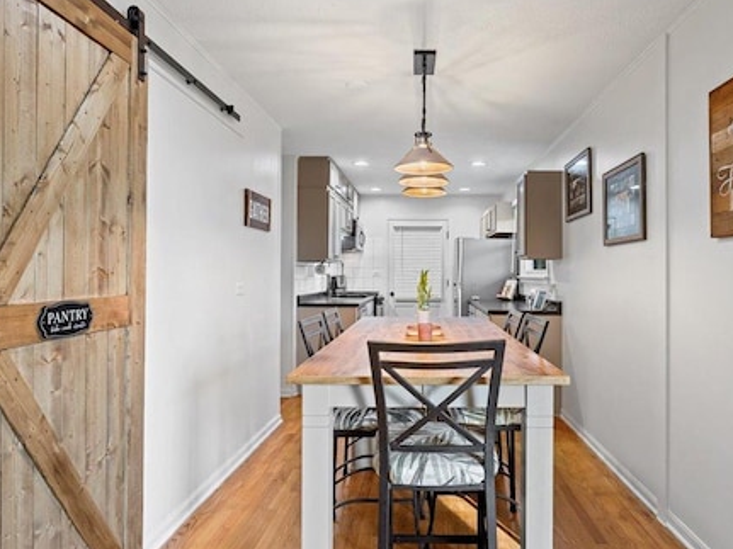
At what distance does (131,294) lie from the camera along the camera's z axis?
7.40ft

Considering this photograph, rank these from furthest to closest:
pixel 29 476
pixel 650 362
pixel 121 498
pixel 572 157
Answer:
1. pixel 572 157
2. pixel 650 362
3. pixel 121 498
4. pixel 29 476

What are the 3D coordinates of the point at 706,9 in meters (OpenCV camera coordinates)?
(1.46, -1.14, 2.18)

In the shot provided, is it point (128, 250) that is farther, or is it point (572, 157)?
point (572, 157)

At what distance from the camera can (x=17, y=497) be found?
1.73 metres

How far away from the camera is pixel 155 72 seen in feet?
8.26

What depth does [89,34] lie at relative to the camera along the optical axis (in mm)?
1982

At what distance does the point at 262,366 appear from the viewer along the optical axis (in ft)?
13.6

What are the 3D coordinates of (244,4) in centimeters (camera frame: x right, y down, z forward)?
(-55, -123, 249)

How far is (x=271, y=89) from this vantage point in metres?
3.66

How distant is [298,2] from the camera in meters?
2.44

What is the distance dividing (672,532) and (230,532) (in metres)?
2.08

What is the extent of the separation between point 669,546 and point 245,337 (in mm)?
2727

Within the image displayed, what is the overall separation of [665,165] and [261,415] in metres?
3.15

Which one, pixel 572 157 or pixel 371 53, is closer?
pixel 371 53

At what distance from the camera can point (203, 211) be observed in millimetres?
3046

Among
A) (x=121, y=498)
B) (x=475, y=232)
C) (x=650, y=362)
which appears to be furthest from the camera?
(x=475, y=232)

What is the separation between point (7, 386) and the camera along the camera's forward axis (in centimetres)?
167

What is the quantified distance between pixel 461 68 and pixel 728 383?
217cm

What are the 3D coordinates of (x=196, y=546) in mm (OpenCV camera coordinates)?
(-756, 1225, 2547)

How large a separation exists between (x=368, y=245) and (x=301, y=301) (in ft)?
9.11

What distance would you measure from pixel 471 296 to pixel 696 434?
183 inches

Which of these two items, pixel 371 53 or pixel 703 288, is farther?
pixel 371 53
